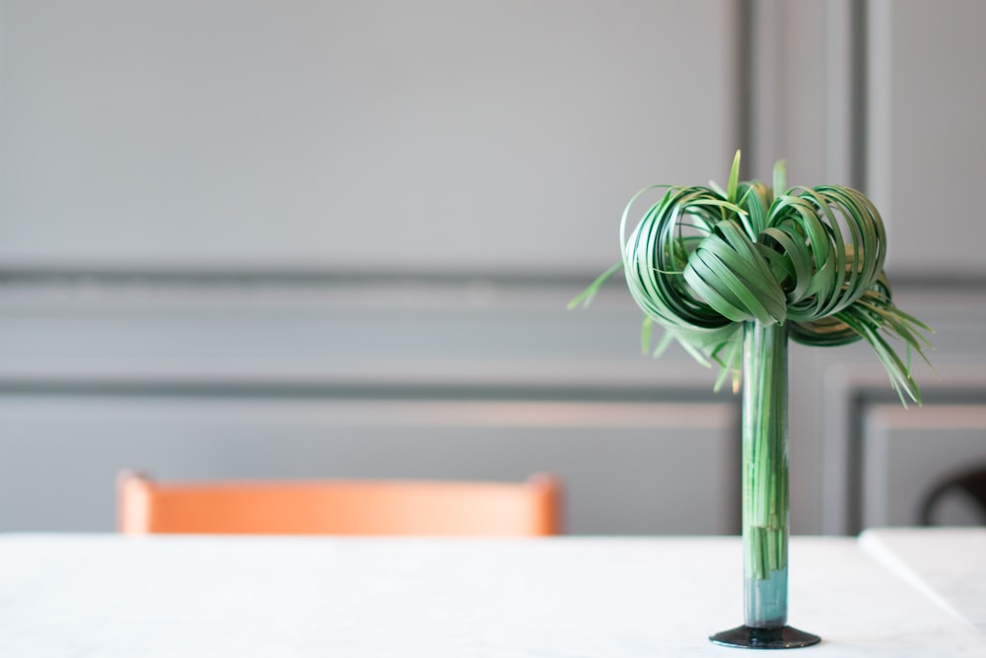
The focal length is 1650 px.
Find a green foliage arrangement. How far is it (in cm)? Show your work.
Pixel: (751, 321)
Endpoints: (736, 156), (799, 644)
Size in the image = sqrt((799 - 736)^2 + (644 - 156)^2) = 492 px
Physical size ≈ 29.3 cm
Distance from the camera = focal length * physical size / size in the image = 1650 * 29.3 / 492 = 98.3 cm
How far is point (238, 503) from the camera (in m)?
1.601
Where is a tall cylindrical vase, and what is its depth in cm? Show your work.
Pixel: (766, 493)
Endpoints: (766, 325), (766, 647)
Size in the image = 647 - 325 = 322 px
Physical size ≈ 19.6 cm
Distance from the camera = focal length * physical size / size in the image = 1650 * 19.6 / 322 = 100.4 cm
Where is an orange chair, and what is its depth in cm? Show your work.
Pixel: (339, 507)
Endpoints: (120, 507), (558, 507)
Size in the image = 558 - 120 = 438 px
Physical size ≈ 42.4 cm
Distance from the camera = focal length * physical size / size in the image = 1650 * 42.4 / 438 = 159.7 cm
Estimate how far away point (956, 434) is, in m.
2.217
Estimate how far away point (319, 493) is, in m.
1.619
